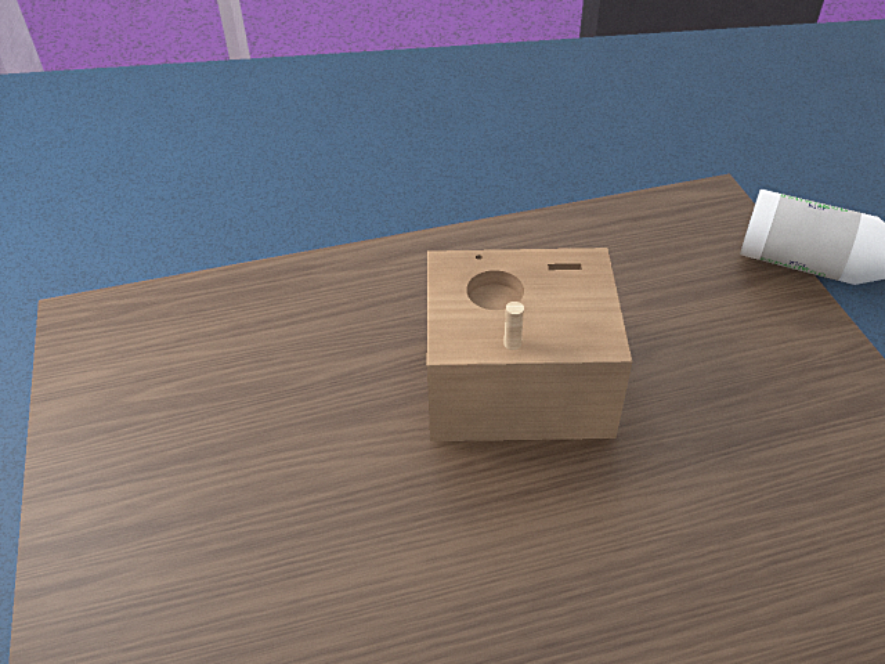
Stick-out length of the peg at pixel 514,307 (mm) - 30 millimeters
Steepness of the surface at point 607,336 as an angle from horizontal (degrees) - 0 deg
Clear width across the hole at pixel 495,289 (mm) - 37 millimeters
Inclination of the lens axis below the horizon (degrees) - 46 deg
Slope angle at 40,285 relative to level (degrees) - 0 deg
